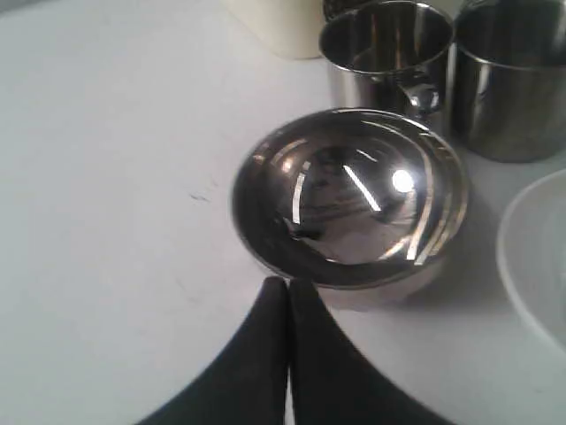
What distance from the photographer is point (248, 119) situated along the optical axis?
37.4 centimetres

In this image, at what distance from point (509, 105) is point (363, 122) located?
3.22 inches

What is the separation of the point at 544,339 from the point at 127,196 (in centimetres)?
28.4

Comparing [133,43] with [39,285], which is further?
[133,43]

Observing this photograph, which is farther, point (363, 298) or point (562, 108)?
point (562, 108)

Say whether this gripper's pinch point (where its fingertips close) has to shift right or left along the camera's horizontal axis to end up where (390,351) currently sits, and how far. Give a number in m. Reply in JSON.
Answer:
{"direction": "right", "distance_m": 0.051}

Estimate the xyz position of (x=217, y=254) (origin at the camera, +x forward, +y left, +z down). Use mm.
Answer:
(279, 41, 40)

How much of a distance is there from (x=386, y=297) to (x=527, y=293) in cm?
7.8

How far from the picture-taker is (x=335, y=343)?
8.3 centimetres

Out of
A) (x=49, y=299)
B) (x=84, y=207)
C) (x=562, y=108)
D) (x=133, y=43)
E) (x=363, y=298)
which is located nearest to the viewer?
(x=363, y=298)

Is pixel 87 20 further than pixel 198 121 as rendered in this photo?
Yes

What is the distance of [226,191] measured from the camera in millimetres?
318

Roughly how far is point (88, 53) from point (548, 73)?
49.7 cm

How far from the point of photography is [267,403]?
0.064m

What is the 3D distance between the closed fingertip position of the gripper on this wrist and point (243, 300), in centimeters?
13.7

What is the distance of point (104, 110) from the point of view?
437 millimetres

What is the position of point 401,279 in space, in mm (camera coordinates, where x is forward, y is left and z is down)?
(187, -52, 37)

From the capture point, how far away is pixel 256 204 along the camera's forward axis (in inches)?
9.44

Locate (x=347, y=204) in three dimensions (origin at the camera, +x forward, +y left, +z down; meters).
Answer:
(0.254, -0.038, 0.007)

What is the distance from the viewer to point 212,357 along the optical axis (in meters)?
0.232

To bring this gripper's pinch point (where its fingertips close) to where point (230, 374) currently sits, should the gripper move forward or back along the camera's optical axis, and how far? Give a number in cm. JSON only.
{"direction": "back", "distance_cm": 4.7}

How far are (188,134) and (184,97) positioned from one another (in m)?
0.060

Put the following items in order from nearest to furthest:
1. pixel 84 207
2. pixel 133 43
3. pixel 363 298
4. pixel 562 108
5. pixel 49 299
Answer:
pixel 363 298 → pixel 562 108 → pixel 49 299 → pixel 84 207 → pixel 133 43

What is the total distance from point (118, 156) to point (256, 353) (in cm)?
33.5

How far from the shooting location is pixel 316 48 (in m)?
0.399

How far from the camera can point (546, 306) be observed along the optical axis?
0.211 meters

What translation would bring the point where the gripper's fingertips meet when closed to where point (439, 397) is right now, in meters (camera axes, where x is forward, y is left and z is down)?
(0.075, -0.068, 0.059)
